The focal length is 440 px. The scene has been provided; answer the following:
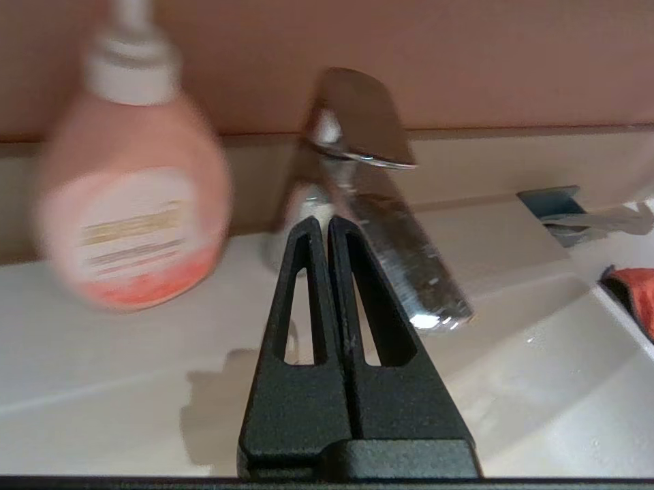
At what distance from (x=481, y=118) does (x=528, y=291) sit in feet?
0.55

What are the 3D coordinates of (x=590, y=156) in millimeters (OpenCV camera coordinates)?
(284, -96, 507)

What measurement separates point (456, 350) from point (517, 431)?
0.09m

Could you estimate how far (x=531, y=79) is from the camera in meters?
0.39

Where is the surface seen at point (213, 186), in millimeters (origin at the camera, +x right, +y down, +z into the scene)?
(-68, -35, 259)

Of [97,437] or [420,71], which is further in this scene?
[420,71]

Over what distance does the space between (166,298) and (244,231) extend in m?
0.10

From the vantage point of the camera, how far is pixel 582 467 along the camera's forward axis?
1.351 feet

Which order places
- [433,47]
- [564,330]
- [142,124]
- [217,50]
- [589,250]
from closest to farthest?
[142,124], [217,50], [433,47], [564,330], [589,250]

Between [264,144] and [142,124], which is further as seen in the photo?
[264,144]

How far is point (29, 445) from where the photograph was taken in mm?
251

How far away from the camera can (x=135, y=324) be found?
0.29 m

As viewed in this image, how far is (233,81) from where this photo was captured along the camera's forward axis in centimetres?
27.2

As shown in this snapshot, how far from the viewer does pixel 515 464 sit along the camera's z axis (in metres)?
0.41

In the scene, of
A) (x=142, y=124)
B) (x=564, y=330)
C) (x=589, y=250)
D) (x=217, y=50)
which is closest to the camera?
(x=142, y=124)

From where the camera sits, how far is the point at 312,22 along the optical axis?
264 millimetres

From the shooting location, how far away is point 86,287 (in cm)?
25.6

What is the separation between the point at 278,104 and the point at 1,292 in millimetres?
228

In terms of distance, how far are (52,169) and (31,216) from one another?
0.284 feet

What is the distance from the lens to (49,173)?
0.21 metres

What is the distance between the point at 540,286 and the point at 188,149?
0.35 meters

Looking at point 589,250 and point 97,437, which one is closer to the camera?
point 97,437

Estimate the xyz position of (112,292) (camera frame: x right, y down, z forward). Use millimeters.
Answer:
(-136, 31, 267)
